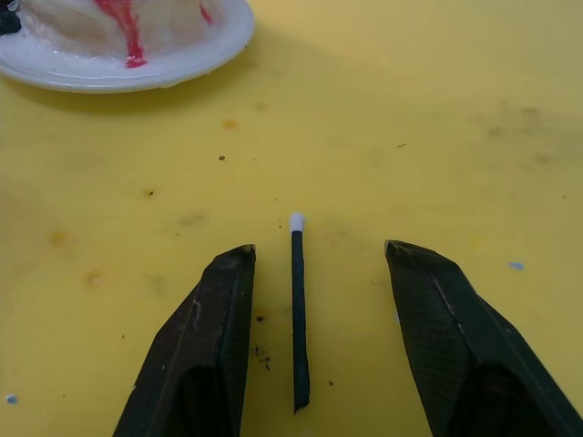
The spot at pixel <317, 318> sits 10.1 cm from the camera.
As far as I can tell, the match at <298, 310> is 9.9 cm from the camera.
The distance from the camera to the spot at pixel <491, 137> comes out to 15.9 cm.
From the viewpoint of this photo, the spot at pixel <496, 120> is 16.7 cm away.
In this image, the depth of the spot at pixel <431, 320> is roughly 7.2 cm.
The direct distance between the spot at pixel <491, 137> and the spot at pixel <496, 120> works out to 1.4 cm.
